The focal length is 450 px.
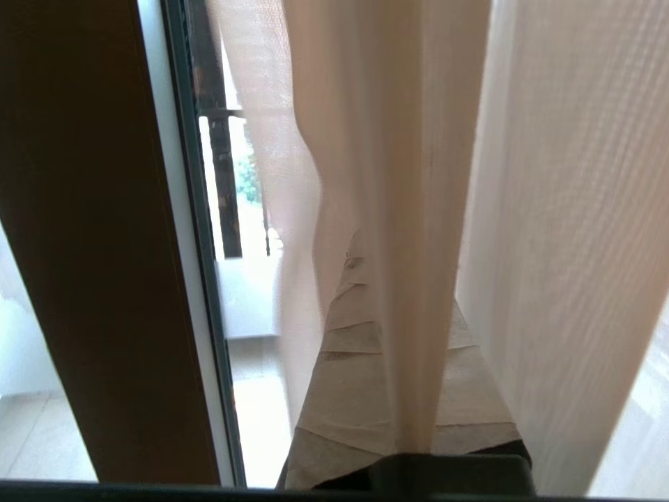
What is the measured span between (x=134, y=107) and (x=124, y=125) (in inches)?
0.44

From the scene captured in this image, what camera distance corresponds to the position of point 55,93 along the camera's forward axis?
0.749 feet

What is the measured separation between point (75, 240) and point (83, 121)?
0.224 feet

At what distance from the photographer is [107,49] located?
22.5 centimetres

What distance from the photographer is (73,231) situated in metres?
0.259

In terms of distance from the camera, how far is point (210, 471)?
0.363 meters

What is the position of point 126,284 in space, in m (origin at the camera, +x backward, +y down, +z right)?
(-0.278, 0.021, -0.126)

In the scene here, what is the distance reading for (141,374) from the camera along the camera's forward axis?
1.017 ft

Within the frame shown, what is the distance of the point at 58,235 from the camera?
25.8 cm

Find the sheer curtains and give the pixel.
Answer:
(405, 174)

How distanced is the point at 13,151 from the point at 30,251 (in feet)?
0.187

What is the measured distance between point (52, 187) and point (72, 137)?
0.099 feet

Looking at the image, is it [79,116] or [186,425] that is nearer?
[79,116]

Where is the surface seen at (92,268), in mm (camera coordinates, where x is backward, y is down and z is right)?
(-269, 11, -142)

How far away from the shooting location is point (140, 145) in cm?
24.7

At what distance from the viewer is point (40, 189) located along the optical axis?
0.246 meters

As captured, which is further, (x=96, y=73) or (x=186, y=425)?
(x=186, y=425)
